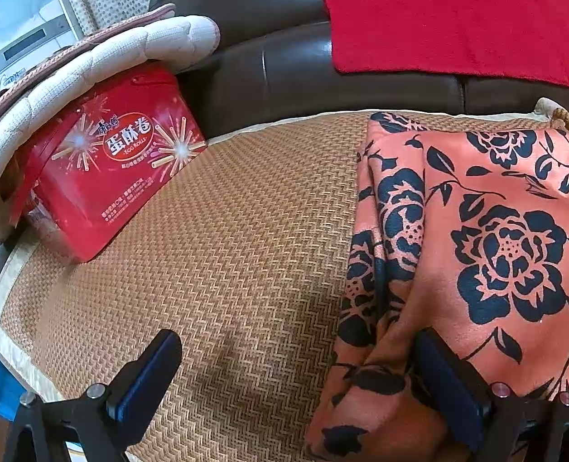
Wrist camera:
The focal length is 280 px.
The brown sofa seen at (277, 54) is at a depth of 38.0cm.
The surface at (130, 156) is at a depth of 37.3cm.
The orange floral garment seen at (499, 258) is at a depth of 11.7cm.
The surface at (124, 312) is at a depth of 23.5cm.
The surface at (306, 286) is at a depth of 18.9cm.
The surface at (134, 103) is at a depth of 37.1cm.
